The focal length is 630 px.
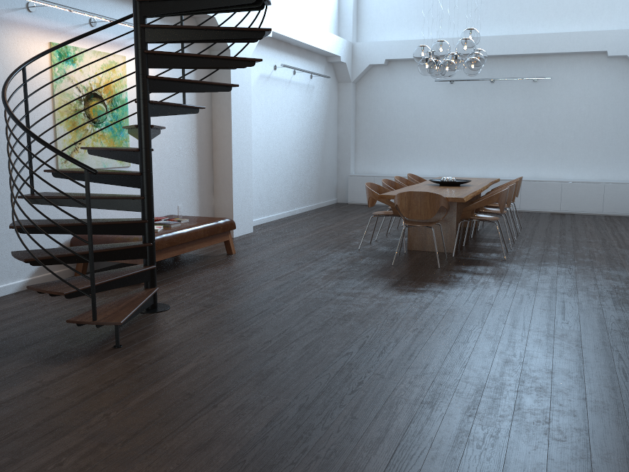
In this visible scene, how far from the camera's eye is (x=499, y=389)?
3.54 m

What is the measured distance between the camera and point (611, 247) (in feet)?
26.9

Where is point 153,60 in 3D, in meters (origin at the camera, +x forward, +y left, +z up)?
(4.91, 1.25, 1.36)

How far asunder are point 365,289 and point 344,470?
3.26 metres

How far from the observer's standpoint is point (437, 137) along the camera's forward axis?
1306 cm

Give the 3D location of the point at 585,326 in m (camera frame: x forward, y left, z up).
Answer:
(4.72, -2.04, -0.68)

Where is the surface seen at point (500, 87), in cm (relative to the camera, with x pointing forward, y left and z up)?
(1247, -369, 294)

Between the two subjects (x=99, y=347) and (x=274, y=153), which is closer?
(x=99, y=347)

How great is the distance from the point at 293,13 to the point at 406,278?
21.2 ft

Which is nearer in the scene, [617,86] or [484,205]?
[484,205]

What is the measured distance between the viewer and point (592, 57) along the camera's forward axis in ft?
38.7

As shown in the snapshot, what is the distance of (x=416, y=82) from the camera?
13060mm

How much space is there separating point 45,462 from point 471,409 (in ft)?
6.76

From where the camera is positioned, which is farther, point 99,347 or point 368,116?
point 368,116

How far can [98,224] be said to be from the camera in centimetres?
489

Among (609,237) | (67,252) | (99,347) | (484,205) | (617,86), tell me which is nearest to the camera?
(99,347)

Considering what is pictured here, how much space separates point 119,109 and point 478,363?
15.9ft

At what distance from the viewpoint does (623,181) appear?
11.6m

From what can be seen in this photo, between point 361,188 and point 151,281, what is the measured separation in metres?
8.66

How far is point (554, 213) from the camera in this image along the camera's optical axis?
11.9 metres

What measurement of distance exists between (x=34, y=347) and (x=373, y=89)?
10.4 m

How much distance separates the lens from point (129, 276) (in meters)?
4.87

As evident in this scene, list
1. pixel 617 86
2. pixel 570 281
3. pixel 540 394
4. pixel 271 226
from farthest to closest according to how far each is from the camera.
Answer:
pixel 617 86 > pixel 271 226 > pixel 570 281 > pixel 540 394
